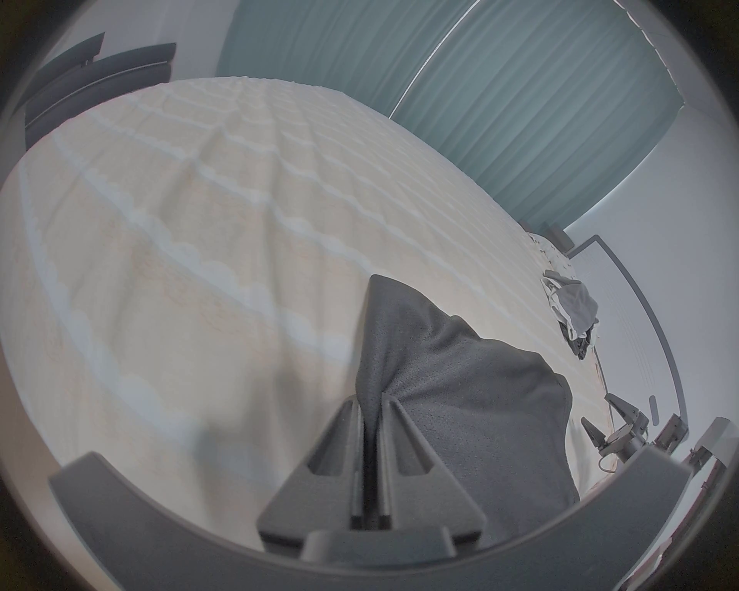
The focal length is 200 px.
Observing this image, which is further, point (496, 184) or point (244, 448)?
point (496, 184)

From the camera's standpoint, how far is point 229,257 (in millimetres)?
109

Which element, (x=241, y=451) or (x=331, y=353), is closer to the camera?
(x=241, y=451)

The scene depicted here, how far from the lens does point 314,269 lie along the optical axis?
0.449ft

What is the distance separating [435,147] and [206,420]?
66.78 inches

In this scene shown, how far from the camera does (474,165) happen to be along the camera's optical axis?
1211 mm

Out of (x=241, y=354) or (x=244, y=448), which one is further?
(x=241, y=354)

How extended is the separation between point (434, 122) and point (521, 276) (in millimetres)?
1312

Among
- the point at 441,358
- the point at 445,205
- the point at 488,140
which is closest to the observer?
the point at 441,358

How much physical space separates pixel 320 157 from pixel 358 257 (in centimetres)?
17.1

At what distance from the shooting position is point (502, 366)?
177 mm

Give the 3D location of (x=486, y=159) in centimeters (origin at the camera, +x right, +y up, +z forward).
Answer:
(85.6, 99.6, 114.6)

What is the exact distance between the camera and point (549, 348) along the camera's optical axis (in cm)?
31.6

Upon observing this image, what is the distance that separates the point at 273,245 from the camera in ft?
0.42

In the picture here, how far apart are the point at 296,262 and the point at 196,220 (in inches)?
3.12

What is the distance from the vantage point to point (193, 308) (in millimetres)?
84

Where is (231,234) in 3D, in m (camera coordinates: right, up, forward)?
(-0.093, 0.042, 0.117)

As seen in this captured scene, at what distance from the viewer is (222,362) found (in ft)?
0.26

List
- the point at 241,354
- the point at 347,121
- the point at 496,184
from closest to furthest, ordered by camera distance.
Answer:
1. the point at 241,354
2. the point at 347,121
3. the point at 496,184

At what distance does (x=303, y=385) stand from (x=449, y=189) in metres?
0.57

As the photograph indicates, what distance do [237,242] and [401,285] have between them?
124mm

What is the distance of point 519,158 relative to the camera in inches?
41.39

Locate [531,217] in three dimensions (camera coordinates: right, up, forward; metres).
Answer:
(1.389, 0.663, 1.339)
